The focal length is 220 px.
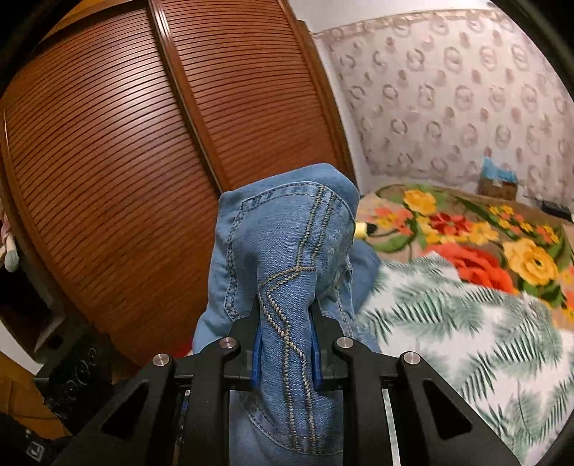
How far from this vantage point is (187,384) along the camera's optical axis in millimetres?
61

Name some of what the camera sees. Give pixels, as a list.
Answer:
- small box (497, 182)
- floral blanket (467, 232)
- palm-leaf sheet (467, 341)
- pants (283, 244)

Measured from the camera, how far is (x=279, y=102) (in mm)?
689

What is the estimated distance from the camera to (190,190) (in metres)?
0.573

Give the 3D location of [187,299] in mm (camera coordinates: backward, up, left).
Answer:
(-624, -170, 303)

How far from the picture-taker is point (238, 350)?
0.236 feet

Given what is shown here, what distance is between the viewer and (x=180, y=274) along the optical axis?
1.965 feet

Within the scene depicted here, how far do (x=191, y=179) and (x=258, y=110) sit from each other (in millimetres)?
327

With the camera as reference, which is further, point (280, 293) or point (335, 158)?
point (335, 158)

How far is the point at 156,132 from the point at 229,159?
0.239 metres

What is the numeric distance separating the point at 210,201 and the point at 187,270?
8.45 inches

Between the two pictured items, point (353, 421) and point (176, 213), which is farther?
point (176, 213)

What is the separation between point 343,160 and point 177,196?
30.64 inches

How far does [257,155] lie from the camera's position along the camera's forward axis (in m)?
0.680

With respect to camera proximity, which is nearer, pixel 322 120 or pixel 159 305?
pixel 159 305

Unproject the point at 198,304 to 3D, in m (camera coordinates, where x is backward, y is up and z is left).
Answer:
(-0.653, -0.193, 0.278)

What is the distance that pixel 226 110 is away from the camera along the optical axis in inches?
22.51

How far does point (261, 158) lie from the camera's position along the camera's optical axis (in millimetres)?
695
